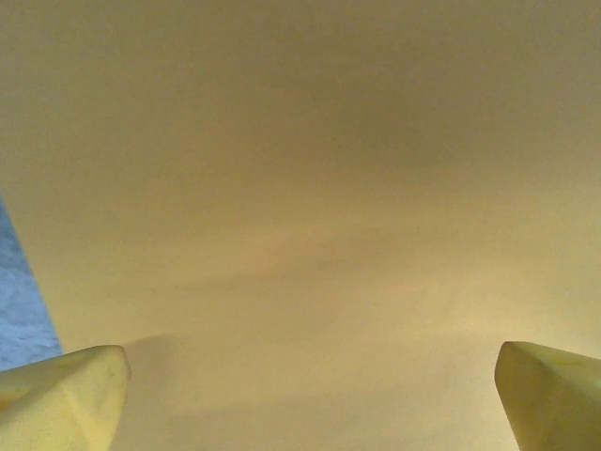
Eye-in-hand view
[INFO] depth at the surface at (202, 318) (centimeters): 12.1
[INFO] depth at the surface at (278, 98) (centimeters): 10.2
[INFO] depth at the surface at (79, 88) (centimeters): 9.8
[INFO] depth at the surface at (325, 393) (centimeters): 13.4
